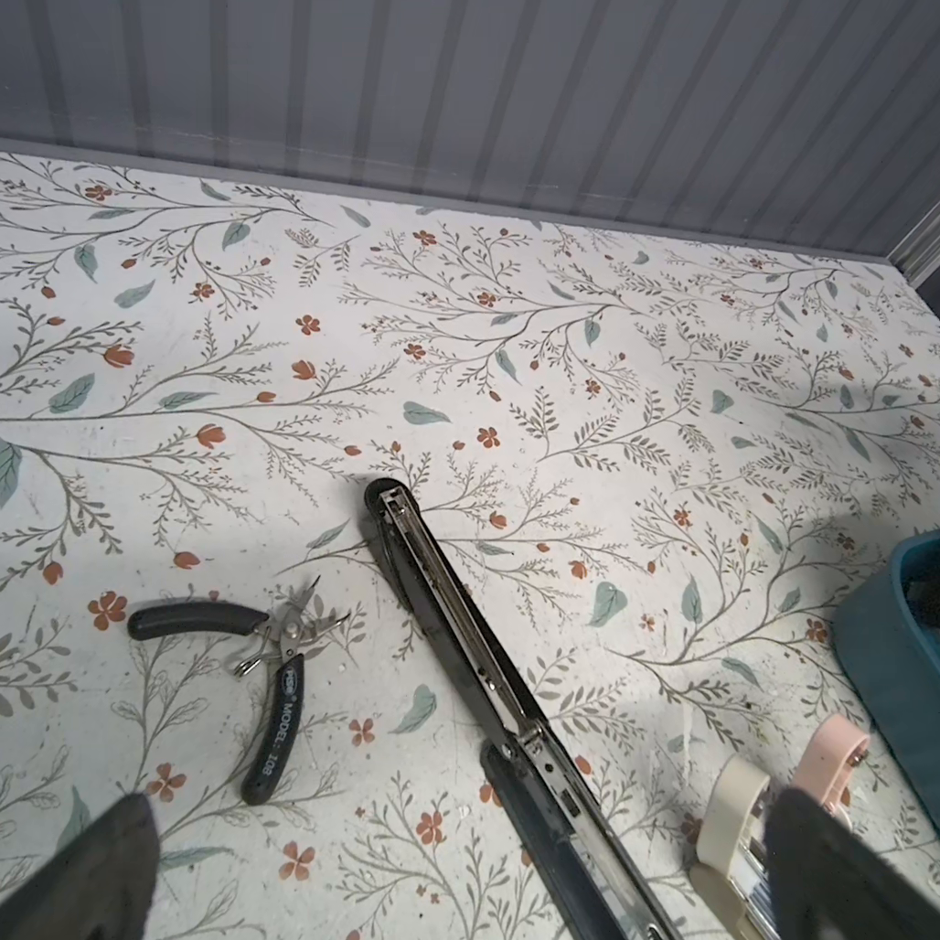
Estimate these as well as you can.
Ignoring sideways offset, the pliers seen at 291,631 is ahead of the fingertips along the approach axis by 17cm.
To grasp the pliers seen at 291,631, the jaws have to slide left.
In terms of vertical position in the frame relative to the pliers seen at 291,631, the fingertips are further down.
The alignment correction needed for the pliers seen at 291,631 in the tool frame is 8cm to the left and 11cm down.
